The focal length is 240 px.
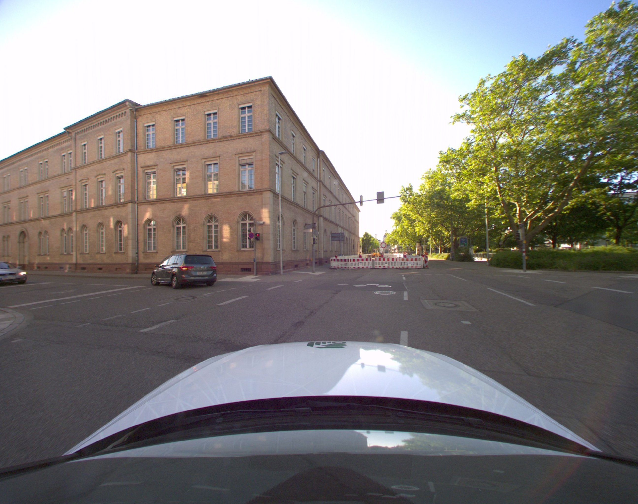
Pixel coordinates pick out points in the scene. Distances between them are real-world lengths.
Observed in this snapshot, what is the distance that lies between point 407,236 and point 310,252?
53.2 metres

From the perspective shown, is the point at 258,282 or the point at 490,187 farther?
the point at 490,187

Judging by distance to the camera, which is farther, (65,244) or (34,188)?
(34,188)

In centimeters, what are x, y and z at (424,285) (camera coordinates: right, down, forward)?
(436, 148, 1031)

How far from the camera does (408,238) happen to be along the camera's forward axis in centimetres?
7410

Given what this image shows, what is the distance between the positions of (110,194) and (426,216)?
3919 cm

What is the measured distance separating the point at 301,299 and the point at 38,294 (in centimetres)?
1218

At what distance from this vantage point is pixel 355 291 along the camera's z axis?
905 cm

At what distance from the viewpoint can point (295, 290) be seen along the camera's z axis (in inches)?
371

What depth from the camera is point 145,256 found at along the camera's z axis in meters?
19.6

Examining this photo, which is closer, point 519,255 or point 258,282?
point 258,282

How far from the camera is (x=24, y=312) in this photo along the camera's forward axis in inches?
287

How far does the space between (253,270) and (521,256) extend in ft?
69.2

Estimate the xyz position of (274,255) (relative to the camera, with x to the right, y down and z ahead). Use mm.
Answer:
(-3564, 348, 17476)

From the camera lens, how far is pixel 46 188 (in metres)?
26.6

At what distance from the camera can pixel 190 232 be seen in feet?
60.6

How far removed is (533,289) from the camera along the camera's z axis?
8883 millimetres

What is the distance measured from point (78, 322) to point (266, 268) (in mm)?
11060

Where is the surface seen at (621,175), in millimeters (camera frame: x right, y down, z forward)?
(27403, -6805, 21973)

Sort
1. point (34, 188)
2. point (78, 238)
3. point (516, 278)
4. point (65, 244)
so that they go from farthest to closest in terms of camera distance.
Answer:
point (34, 188) → point (65, 244) → point (78, 238) → point (516, 278)

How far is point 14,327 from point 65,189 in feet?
95.0

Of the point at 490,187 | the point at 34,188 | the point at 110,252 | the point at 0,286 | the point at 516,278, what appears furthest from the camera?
the point at 34,188

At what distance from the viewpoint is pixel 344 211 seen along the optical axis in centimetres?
4469
